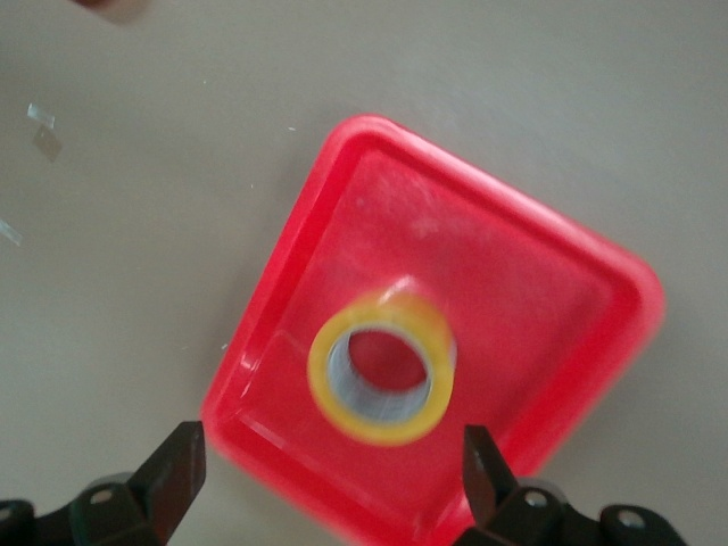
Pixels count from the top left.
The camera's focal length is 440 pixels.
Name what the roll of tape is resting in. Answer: A red tray
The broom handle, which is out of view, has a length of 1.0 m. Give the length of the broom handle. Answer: The broom handle is 1.0 m long.
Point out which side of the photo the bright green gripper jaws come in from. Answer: The bottom, but they're black, not green
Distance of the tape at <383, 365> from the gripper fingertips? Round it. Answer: Approximately 22 cm.
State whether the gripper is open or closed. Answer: Open
